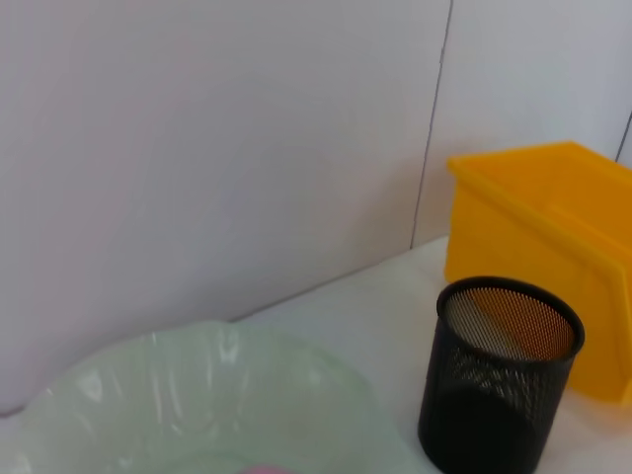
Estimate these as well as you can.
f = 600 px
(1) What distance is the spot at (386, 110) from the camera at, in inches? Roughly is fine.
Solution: Roughly 20 inches from the viewpoint.
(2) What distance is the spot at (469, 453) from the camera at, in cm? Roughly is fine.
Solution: 36 centimeters from the camera.
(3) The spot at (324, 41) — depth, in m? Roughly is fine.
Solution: 0.44 meters.
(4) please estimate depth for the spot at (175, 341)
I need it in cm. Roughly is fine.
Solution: 39 centimeters or so.
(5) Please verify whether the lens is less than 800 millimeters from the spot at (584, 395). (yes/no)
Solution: Yes.
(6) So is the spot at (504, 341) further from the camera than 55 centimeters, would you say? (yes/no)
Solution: No.
